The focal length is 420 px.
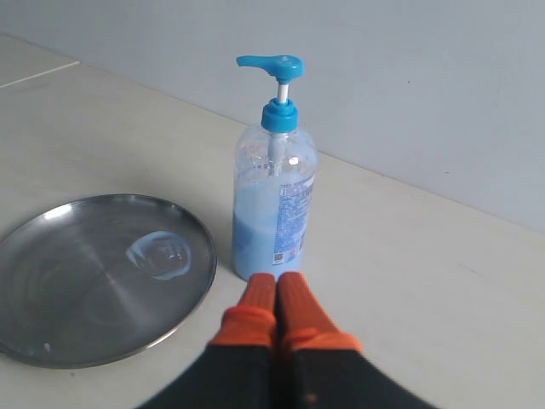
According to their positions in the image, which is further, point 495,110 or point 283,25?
point 283,25

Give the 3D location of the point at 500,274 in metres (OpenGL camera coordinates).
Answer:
(0.293, -0.111, -0.542)

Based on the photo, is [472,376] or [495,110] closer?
[472,376]

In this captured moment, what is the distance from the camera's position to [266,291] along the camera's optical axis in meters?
0.103

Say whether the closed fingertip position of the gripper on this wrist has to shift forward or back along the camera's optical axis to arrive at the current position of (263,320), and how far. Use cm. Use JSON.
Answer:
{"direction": "back", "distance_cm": 3.1}

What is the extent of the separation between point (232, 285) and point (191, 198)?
17.3 centimetres

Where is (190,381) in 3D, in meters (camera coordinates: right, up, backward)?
(-0.013, -0.031, -0.069)

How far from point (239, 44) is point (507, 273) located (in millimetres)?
537

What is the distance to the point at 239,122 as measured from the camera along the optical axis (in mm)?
813

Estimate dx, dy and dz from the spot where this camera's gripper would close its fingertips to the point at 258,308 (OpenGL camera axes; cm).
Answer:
(-0.4, 0.7, 2.6)

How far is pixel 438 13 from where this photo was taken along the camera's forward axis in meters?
0.539

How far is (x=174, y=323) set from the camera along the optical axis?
44.3 centimetres

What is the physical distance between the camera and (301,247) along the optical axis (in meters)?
0.492

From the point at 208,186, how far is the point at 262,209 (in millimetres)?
234

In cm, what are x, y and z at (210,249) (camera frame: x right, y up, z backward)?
(-7.6, -7.7, -52.6)

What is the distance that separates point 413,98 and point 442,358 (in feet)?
1.157

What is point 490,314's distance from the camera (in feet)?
1.608

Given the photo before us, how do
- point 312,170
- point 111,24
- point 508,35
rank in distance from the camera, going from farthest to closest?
point 111,24, point 508,35, point 312,170

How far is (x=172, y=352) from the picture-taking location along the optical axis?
426mm

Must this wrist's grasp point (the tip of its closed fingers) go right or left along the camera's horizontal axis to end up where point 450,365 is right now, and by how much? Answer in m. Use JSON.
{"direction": "right", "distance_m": 0.182}

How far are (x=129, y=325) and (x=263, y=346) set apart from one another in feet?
1.349

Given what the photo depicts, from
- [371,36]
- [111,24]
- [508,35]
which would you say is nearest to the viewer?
[508,35]

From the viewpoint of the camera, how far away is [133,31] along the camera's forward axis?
84.6 centimetres

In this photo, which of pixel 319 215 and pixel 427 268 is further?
pixel 319 215

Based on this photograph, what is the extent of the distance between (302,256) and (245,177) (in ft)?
0.547

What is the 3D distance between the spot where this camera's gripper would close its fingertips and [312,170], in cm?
31.1

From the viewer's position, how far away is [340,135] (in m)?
0.711
